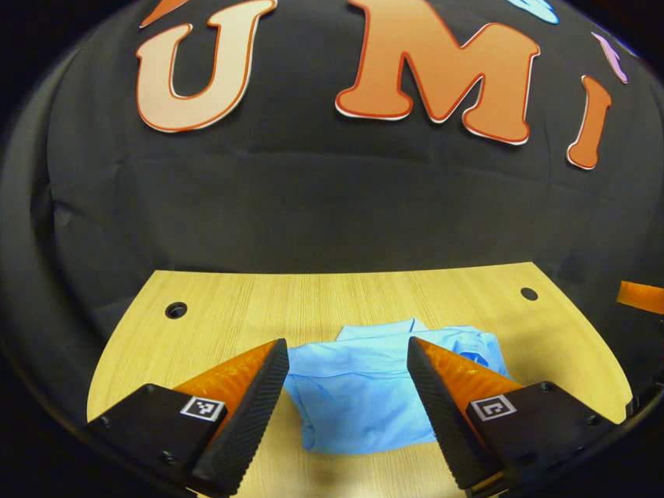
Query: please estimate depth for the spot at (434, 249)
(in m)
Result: Around 0.536 metres.
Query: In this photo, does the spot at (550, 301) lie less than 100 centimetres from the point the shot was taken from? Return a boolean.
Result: True
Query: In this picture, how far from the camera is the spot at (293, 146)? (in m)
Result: Around 0.365 metres.
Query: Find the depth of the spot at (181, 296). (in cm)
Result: The camera is 49.8 centimetres from the spot at (181, 296).
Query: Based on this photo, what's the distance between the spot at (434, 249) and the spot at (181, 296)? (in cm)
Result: Around 60.2 centimetres.
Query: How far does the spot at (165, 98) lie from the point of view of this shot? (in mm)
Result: 275 millimetres.
